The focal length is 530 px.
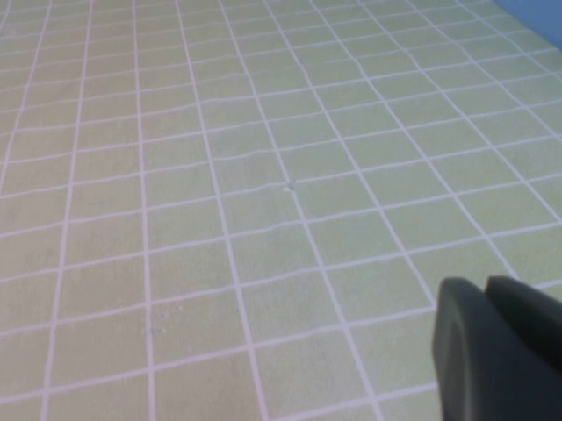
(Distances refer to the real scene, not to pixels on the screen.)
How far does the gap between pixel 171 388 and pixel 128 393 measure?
0.79 inches

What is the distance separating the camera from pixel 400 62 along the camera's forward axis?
0.465 m

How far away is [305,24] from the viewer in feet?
1.742

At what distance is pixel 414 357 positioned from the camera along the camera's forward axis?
0.847 feet

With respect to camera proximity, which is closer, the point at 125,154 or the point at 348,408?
the point at 348,408

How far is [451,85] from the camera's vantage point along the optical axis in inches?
17.12

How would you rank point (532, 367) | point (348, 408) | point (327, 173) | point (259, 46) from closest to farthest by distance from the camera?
point (532, 367)
point (348, 408)
point (327, 173)
point (259, 46)

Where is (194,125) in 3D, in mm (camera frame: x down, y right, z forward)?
(-75, -66, 413)

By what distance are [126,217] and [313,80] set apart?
0.673 ft

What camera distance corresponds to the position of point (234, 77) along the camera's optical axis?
46.4 centimetres

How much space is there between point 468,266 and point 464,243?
1.8 centimetres

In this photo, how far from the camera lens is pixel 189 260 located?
1.020 ft

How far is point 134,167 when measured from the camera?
378mm

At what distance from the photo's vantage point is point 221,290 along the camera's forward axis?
0.294 m

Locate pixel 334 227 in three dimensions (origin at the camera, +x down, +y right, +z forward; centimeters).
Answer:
(0.3, 3.4, 32.5)

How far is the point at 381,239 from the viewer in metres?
0.316

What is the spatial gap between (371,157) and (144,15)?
1.103 ft

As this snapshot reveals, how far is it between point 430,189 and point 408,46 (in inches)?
7.73

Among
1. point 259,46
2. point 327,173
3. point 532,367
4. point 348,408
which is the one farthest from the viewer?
point 259,46

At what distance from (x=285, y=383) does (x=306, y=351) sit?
20mm

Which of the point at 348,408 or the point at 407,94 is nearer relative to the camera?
the point at 348,408

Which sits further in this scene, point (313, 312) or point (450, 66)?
point (450, 66)

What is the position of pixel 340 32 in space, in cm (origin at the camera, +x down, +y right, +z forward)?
(-18.3, 5.8, 51.5)
